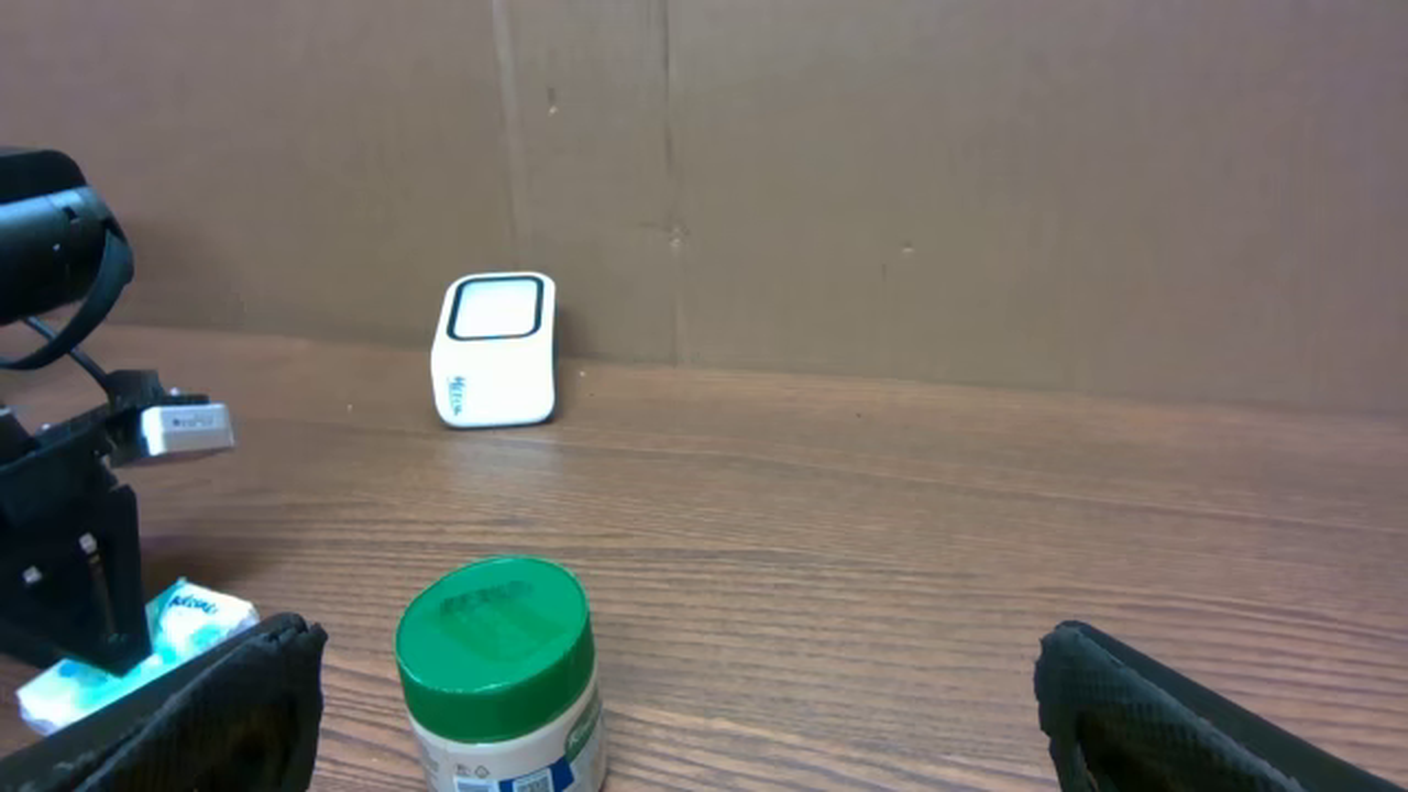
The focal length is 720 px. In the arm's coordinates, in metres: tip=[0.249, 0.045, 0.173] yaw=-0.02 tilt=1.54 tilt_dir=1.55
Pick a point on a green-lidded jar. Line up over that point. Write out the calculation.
Green-lidded jar: at (496, 650)
Spot straight below the gripper: below the image
Error right in the image: about -0.068 m
Error up in the image: about 0.103 m
Image right, in the arm's axes = (cos(yaw), sin(yaw)) = (cos(-0.02), sin(-0.02)) = (1.000, -0.020)
Image up, in the arm's axes = (-sin(yaw), cos(yaw)) = (0.020, 1.000)
Move = error right * image right + error up * image up = -0.068 * (1.000, -0.020) + 0.103 * (0.020, 1.000) = (-0.066, 0.104) m
New position = tip + move = (0.249, 0.045) + (-0.066, 0.104) = (0.183, 0.149) m
Distance to move = sqrt((-0.066)^2 + 0.104^2) = 0.123 m
Lined up to begin with (within 0.02 m)? 0.123 >= 0.02, so no
